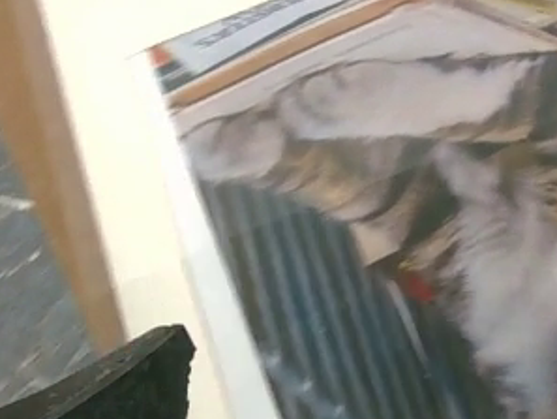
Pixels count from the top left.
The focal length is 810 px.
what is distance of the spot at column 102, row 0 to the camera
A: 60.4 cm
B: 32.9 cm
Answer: B
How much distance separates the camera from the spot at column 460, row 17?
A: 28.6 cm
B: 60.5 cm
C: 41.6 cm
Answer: A
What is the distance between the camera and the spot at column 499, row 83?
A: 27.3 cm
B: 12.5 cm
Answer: A
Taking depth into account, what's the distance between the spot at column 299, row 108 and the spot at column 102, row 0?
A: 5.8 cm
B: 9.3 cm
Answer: B
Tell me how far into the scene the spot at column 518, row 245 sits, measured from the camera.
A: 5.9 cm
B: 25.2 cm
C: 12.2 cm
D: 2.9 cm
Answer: B
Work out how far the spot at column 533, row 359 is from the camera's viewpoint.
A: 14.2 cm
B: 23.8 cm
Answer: B
